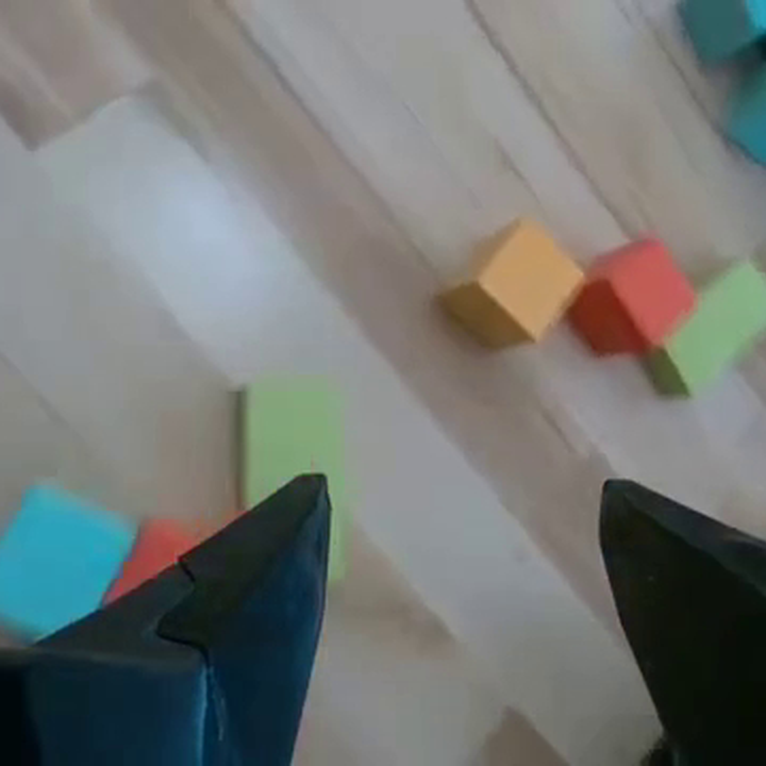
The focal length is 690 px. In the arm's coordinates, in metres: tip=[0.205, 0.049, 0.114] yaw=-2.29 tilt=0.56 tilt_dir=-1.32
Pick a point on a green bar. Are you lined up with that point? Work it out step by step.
Green bar: pixel (290, 452)
Going straight down, the gripper lands at: (313, 478)
Error right in the picture ~ -0.009 m
Error up in the picture ~ 0.009 m
Picture right, in the arm's axes = (cos(yaw), sin(yaw)) = (cos(-2.29), sin(-2.29)) = (-0.659, -0.752)
Picture up, in the arm's axes = (-sin(yaw), cos(yaw)) = (0.752, -0.659)
Move = error right * picture right + error up * picture up = -0.009 * (-0.659, -0.752) + 0.009 * (0.752, -0.659) = (0.013, 0.001) m
Target = tip + move = (0.205, 0.049) + (0.013, 0.001) = (0.218, 0.050) m
Length of the move = sqrt(0.013**2 + 0.001**2) = 0.013 m
Lined up (within 0.02 m)? 0.013 < 0.02, so yes
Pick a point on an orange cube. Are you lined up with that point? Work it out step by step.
Orange cube: pixel (518, 281)
Going straight down, the gripper lands at: (313, 478)
Error right in the picture ~ 0.059 m
Error up in the picture ~ 0.063 m
Picture right, in the arm's axes = (cos(yaw), sin(yaw)) = (cos(-2.29), sin(-2.29)) = (-0.659, -0.752)
Picture up, in the arm's axes = (-sin(yaw), cos(yaw)) = (0.752, -0.659)
Move = error right * picture right + error up * picture up = 0.059 * (-0.659, -0.752) + 0.063 * (0.752, -0.659) = (0.008, -0.086) m
Target = tip + move = (0.205, 0.049) + (0.008, -0.086) = (0.213, -0.037) m
Length of the move = sqrt(0.008**2 + (-0.086)**2) = 0.086 m
Lined up (within 0.02 m)? 0.086 >= 0.02, so no
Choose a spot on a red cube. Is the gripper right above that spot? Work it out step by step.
Red cube: pixel (630, 296)
Going straight down, the gripper lands at: (313, 478)
Error right in the picture ~ 0.103 m
Error up in the picture ~ 0.062 m
Picture right, in the arm's axes = (cos(yaw), sin(yaw)) = (cos(-2.29), sin(-2.29)) = (-0.659, -0.752)
Picture up, in the arm's axes = (-sin(yaw), cos(yaw)) = (0.752, -0.659)
Move = error right * picture right + error up * picture up = 0.103 * (-0.659, -0.752) + 0.062 * (0.752, -0.659) = (-0.021, -0.118) m
Target = tip + move = (0.205, 0.049) + (-0.021, -0.118) = (0.184, -0.069) m
Length of the move = sqrt((-0.021)**2 + (-0.118)**2) = 0.120 m
Lined up (within 0.02 m)? 0.120 >= 0.02, so no
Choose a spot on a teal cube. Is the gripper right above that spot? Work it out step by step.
Teal cube: pixel (41, 558)
Going straight down, the gripper lands at: (313, 478)
Error right in the picture ~ -0.075 m
Error up in the picture ~ -0.018 m
Picture right, in the arm's axes = (cos(yaw), sin(yaw)) = (cos(-2.29), sin(-2.29)) = (-0.659, -0.752)
Picture up, in the arm's axes = (-sin(yaw), cos(yaw)) = (0.752, -0.659)
Move = error right * picture right + error up * picture up = -0.075 * (-0.659, -0.752) + (-0.018) * (0.752, -0.659) = (0.036, 0.068) m
Target = tip + move = (0.205, 0.049) + (0.036, 0.068) = (0.241, 0.117) m
Length of the move = sqrt(0.036**2 + 0.068**2) = 0.077 m
Lined up (within 0.02 m)? 0.077 >= 0.02, so no
